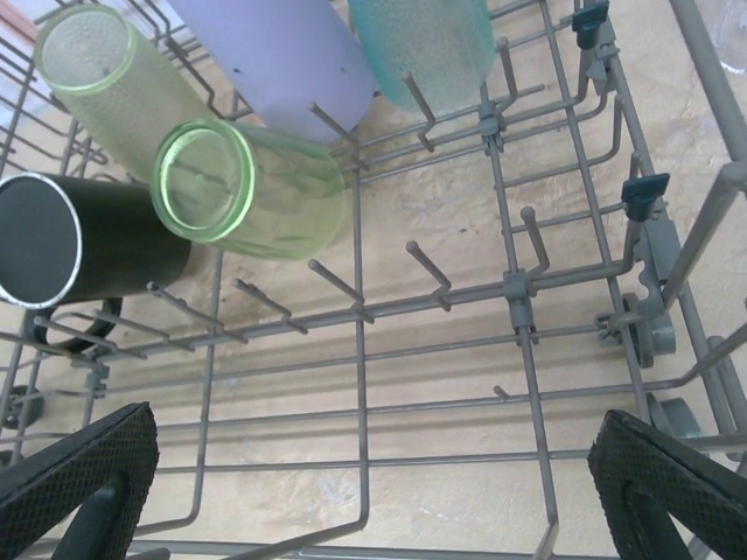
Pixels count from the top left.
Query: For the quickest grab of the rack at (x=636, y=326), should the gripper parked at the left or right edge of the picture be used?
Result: Right
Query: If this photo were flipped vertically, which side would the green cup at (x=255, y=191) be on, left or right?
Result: Left
